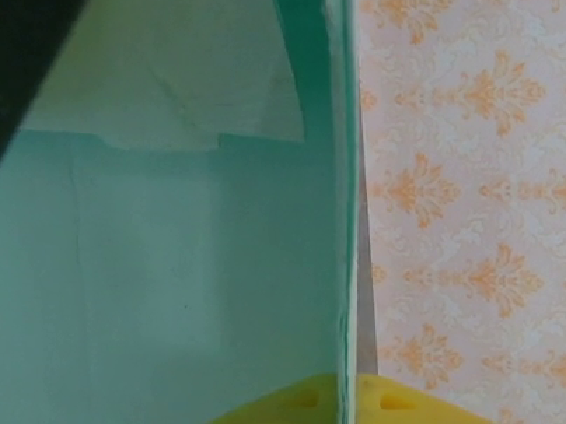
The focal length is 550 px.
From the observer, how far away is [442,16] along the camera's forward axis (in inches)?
14.79

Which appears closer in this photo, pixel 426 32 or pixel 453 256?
pixel 426 32

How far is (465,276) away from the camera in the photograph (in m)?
0.419

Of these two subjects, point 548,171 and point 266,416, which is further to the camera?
point 548,171

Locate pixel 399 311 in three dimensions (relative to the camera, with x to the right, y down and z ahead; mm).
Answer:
(98, 83, 452)

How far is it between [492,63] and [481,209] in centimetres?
10.8

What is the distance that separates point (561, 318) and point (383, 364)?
0.506ft

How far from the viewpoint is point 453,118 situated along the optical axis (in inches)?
15.39

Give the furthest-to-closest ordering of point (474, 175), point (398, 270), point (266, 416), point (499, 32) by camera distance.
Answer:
point (398, 270) → point (474, 175) → point (499, 32) → point (266, 416)

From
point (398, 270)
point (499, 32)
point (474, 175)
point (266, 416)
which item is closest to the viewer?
point (266, 416)

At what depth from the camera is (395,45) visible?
1.298 feet

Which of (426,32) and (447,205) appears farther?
(447,205)

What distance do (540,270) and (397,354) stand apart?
0.142m

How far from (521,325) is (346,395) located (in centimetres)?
38.3

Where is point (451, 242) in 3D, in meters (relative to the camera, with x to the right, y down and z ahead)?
(0.132, 0.024, 0.416)

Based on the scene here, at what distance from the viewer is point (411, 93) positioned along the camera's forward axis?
1.312 feet

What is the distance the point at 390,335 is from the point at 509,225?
140 mm

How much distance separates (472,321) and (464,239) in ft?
0.223

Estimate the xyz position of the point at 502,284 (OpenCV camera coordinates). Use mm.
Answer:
(169, 57, 407)

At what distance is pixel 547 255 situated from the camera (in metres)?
0.386

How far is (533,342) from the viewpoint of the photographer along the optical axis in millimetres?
407

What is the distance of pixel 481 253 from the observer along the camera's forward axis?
0.408 m

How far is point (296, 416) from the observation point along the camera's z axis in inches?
3.02
